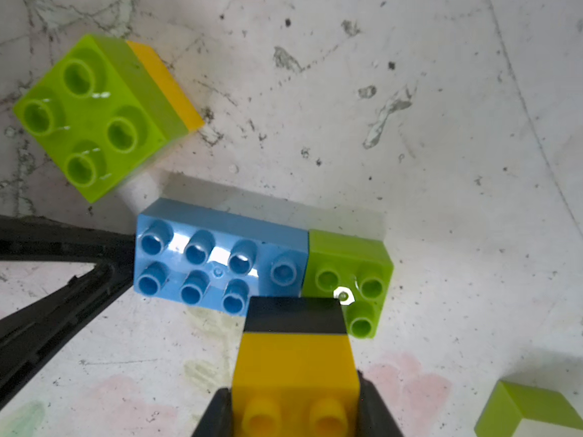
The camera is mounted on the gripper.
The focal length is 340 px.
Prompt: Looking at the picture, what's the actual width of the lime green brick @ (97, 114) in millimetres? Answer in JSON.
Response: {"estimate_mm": 35}

